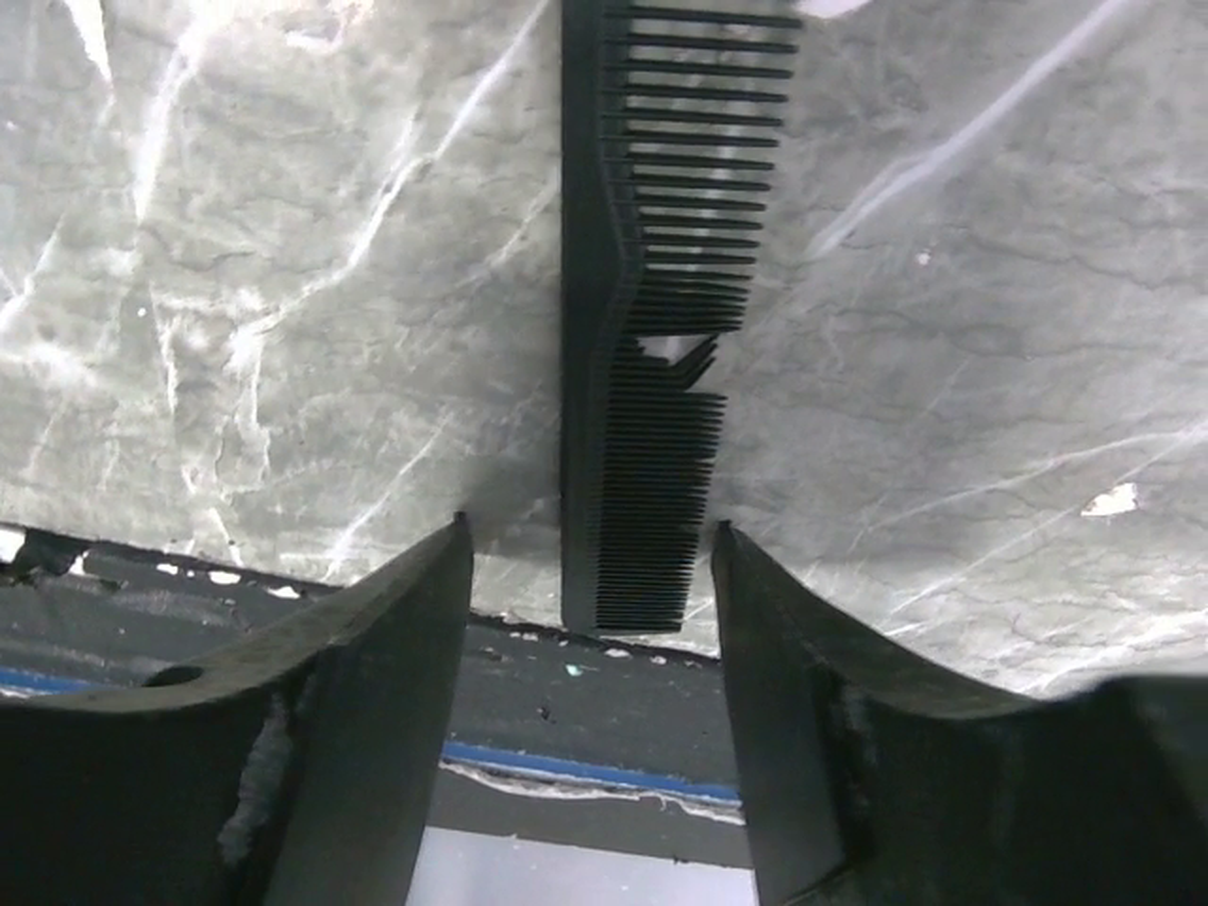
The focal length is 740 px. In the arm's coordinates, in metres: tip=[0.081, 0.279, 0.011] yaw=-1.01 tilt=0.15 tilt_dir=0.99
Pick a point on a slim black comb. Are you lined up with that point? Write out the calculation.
Slim black comb: pixel (669, 99)
Where the gripper would land: (591, 540)
Error right in the picture ≈ 0.012 m
Error up in the picture ≈ 0.085 m
Picture right, in the arm's axes = (cos(yaw), sin(yaw)) = (cos(-1.01), sin(-1.01)) = (0.532, -0.847)
Picture up, in the arm's axes = (-sin(yaw), cos(yaw)) = (0.847, 0.532)
Move = error right × picture right + error up × picture up = 0.012 × (0.532, -0.847) + 0.085 × (0.847, 0.532) = (0.078, 0.035) m
New position = tip + move = (0.081, 0.279) + (0.078, 0.035) = (0.159, 0.314) m
Distance to move = √(0.078² + 0.035²) = 0.085 m
Lined up (within 0.02 m)? 0.085 ≥ 0.02, so no
